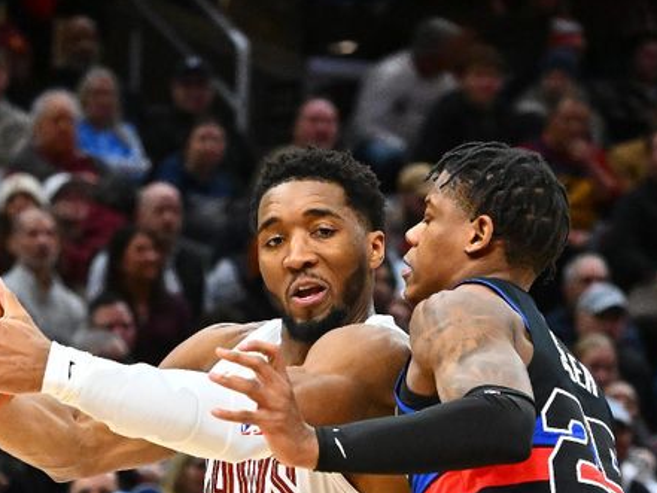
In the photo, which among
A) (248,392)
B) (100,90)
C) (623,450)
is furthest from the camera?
(100,90)

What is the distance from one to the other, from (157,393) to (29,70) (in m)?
18.5

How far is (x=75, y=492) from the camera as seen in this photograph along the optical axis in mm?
18838

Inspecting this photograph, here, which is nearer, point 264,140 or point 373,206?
point 373,206

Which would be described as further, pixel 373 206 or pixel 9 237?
pixel 9 237

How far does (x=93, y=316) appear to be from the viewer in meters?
21.8

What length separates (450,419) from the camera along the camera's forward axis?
8.62 metres

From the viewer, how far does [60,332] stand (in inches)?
864

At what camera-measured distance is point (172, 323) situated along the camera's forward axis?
22575mm

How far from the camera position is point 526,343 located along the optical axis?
9.20 m

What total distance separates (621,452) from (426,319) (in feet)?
41.2

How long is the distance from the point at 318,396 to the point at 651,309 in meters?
15.6

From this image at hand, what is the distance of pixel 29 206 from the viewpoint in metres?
22.9

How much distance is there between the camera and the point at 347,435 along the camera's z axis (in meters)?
8.83

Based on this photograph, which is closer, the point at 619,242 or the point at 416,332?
the point at 416,332

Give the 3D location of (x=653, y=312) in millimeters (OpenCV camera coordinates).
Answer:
(1802, 364, 25315)

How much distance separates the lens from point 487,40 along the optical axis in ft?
110

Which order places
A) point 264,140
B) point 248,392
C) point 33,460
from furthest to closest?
point 264,140, point 33,460, point 248,392

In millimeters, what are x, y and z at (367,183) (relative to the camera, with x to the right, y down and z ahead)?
(91, -147, 10727)

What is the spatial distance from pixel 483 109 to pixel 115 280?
4.70 metres

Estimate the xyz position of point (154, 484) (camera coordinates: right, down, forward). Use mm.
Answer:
(-766, 1047, 20026)

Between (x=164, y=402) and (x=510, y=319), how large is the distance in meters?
0.77

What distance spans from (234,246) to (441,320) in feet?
51.0
